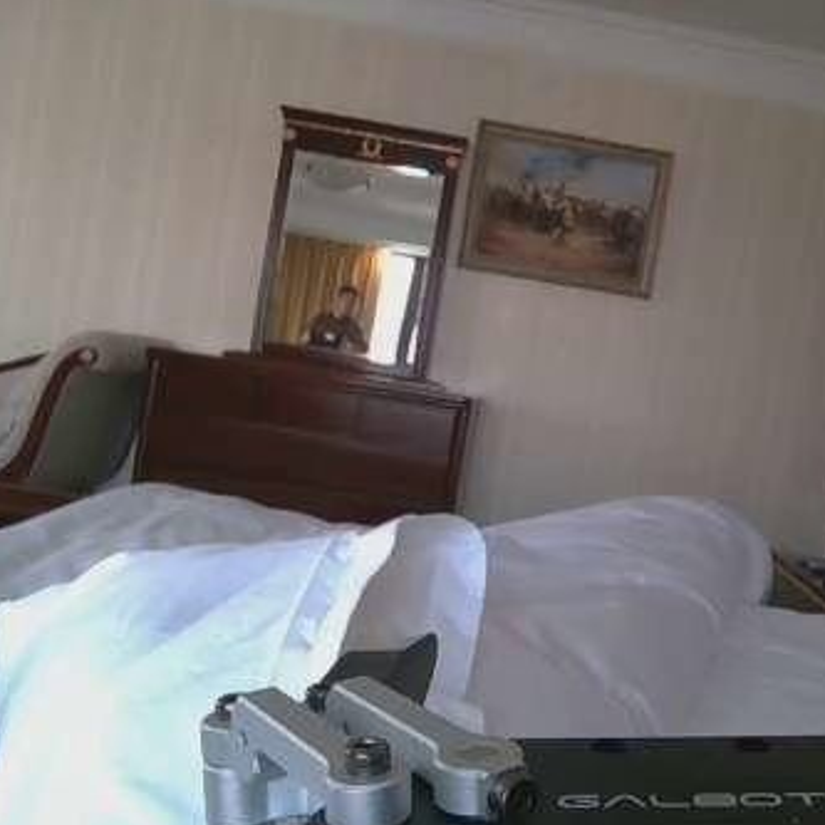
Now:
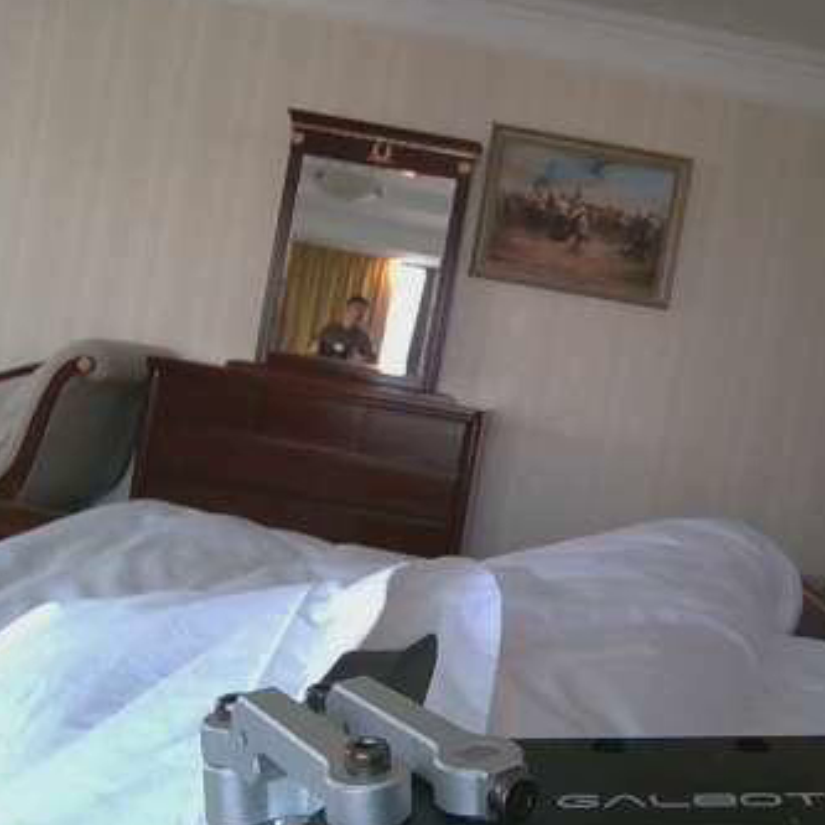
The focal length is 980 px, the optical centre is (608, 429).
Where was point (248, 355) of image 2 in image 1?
[244, 345]
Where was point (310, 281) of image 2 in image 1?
[300, 272]
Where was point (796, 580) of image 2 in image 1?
[766, 555]
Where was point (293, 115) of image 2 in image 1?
[285, 112]
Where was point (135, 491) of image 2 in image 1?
[137, 476]
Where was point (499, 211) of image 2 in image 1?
[486, 205]
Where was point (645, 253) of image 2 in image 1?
[627, 245]
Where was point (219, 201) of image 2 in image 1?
[213, 196]
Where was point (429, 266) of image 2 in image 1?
[419, 257]
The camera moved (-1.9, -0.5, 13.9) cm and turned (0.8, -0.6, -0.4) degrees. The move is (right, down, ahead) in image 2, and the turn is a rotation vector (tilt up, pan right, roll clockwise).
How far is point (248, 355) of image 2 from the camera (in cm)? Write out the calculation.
Same point in image 1: (244, 345)
Lens distortion: small
With the camera's turn undone = (244, 345) rotated by (-0.8, 0.6, 0.4) degrees = (257, 357)
Shift in x = 257 - 248 = 9 px, too small to triangulate
Depth by eye ≈ 380.0 cm
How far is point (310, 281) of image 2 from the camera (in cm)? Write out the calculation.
Same point in image 1: (300, 272)
Lens distortion: small
With the camera's turn undone = (300, 272) rotated by (-0.8, 0.6, 0.4) degrees = (313, 284)
Shift in x = 313 - 310 = 3 px, too small to triangulate
Depth by eye ≈ 378.0 cm
